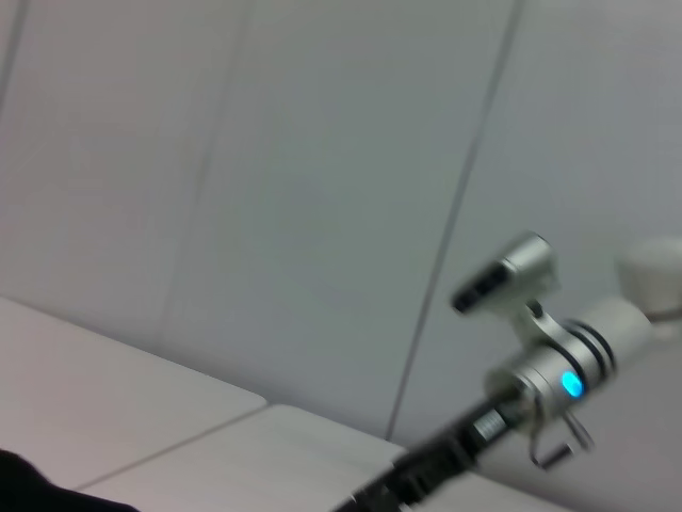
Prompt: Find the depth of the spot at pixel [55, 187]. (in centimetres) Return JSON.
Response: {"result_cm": 103.7}

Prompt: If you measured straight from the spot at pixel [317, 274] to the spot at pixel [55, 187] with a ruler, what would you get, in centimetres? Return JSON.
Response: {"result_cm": 46.1}

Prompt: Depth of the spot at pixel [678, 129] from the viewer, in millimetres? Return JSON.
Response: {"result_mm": 757}

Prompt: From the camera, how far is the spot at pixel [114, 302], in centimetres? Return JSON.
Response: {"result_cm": 99.6}

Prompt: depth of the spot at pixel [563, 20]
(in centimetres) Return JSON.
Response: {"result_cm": 80.5}

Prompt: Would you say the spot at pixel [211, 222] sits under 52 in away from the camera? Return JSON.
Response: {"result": true}

